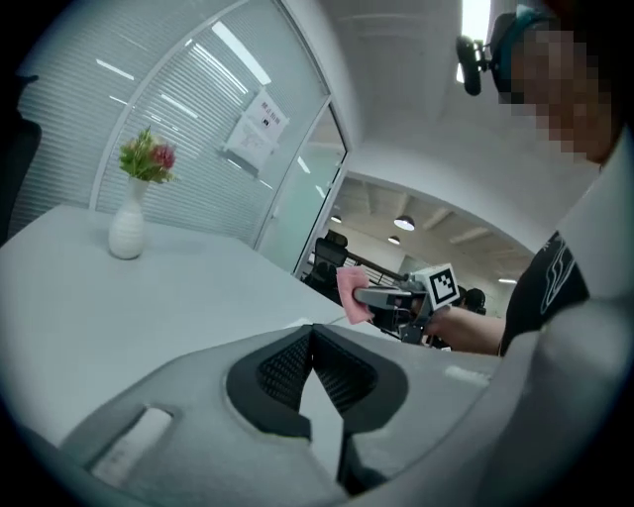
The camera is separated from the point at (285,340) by 80 millimetres.
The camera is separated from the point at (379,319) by 276 millimetres.
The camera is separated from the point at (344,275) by 276 millimetres.
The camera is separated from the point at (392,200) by 3864 millimetres.
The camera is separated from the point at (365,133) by 2246 millimetres.
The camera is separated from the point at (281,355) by 68 millimetres.
